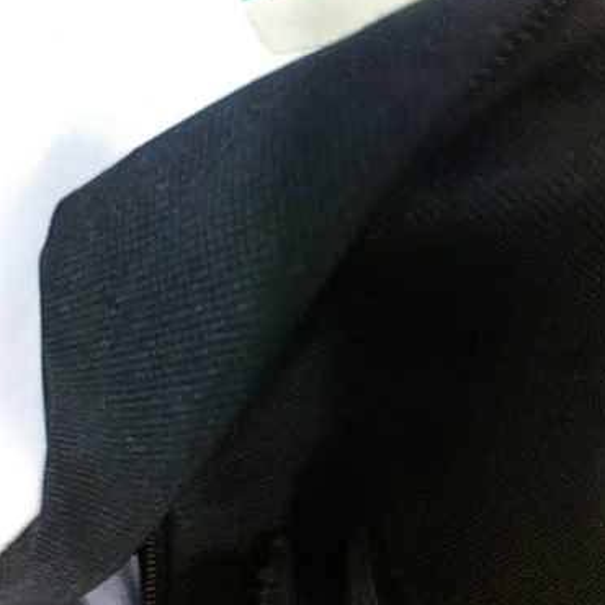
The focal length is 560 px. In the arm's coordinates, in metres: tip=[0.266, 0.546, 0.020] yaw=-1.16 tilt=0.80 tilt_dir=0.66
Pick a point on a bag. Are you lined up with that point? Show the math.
Bag: at (453, 347)
Spot straight below the gripper: (339, 547)
Offset right in the picture ≈ 0.021 m
Offset up in the picture ≈ 0.037 m
Picture right, in the arm's axes = (cos(yaw), sin(yaw)) = (cos(-1.16), sin(-1.16)) = (0.399, -0.917)
Picture up, in the arm's axes = (-sin(yaw), cos(yaw)) = (0.917, 0.399)
Move = offset right · picture right + offset up · picture up = 0.021 · (0.399, -0.917) + 0.037 · (0.917, 0.399) = (0.042, -0.004) m
Goal = tip + move = (0.266, 0.546) + (0.042, -0.004) = (0.308, 0.542) m
Distance to move = √(0.042² + (-0.004)²) = 0.042 m
Lined up (within 0.02 m)? 0.042 ≥ 0.02, so no
